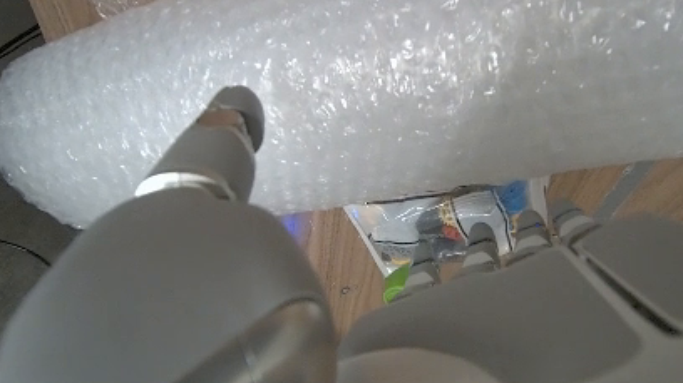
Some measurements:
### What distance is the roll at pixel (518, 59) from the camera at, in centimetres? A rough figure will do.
13 cm

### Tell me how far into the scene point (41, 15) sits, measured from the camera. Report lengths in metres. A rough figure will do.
0.31 m

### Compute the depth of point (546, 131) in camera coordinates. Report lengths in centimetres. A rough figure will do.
14 cm

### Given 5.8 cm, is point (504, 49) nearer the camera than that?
no

